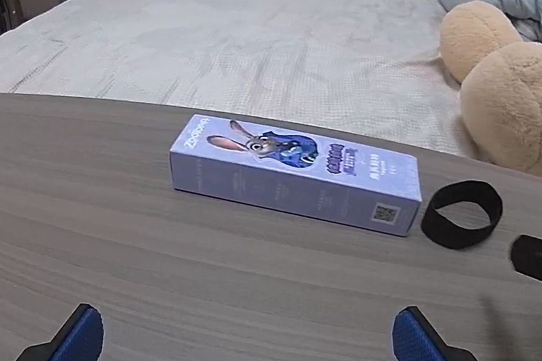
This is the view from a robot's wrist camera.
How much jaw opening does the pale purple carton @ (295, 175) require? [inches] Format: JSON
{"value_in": 2.1}

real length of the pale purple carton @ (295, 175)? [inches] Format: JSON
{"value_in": 5.9}

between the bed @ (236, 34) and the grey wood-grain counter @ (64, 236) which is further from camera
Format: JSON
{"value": "bed"}

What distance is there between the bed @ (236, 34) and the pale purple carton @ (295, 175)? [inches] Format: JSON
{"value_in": 23.5}

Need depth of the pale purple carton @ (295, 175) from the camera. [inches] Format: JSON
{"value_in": 8.2}

